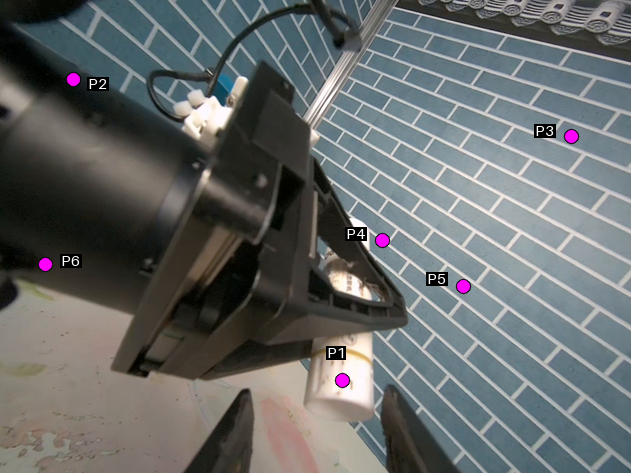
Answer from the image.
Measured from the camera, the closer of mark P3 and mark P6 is mark P6.
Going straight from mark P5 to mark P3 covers 328 millimeters.
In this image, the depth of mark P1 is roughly 94 millimeters.
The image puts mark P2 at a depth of 64 millimeters.
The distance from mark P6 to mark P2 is 41 millimeters.
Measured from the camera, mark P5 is 539 millimeters away.
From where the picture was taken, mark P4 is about 633 millimeters away.
